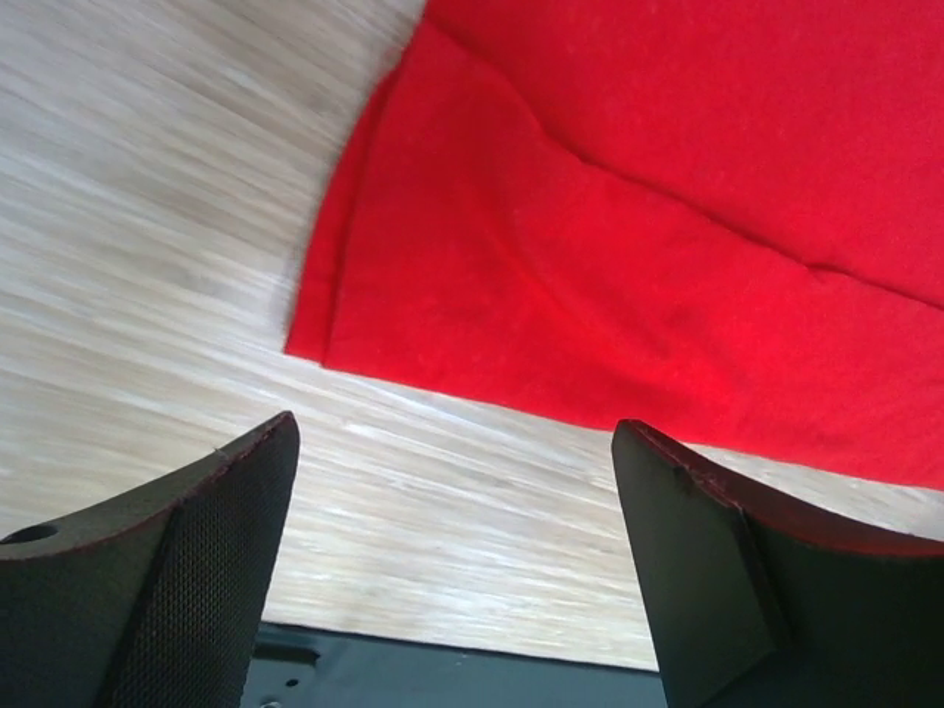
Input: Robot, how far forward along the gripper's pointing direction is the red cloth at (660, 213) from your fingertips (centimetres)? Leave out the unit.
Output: 9.9
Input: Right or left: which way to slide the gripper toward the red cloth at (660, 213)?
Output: right
